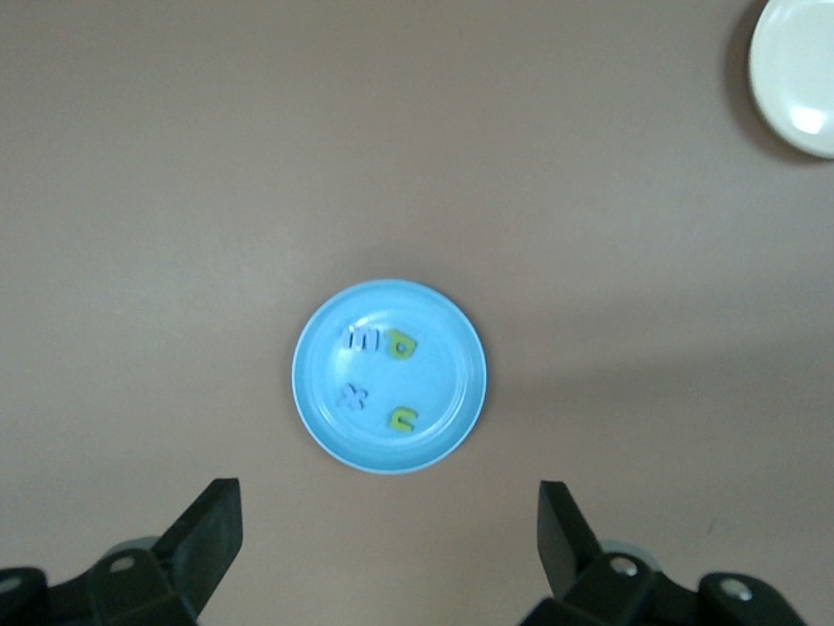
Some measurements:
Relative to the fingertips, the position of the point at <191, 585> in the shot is lower.
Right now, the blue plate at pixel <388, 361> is 37 cm from the gripper tips.
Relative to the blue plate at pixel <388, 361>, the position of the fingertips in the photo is lower.
